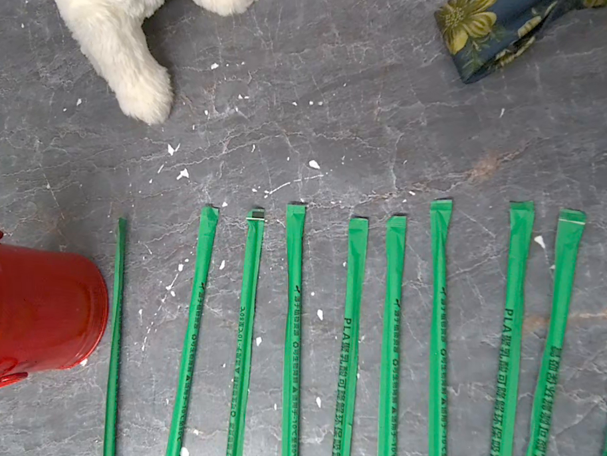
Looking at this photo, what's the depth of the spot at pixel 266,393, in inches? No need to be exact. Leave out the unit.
13
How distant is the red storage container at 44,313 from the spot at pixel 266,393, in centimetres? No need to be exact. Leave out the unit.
16
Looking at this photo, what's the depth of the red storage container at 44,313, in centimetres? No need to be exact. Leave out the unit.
30
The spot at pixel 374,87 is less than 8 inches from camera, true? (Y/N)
N.
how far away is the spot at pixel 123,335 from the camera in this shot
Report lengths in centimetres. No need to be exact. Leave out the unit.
36
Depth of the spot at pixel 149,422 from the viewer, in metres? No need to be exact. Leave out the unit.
0.34
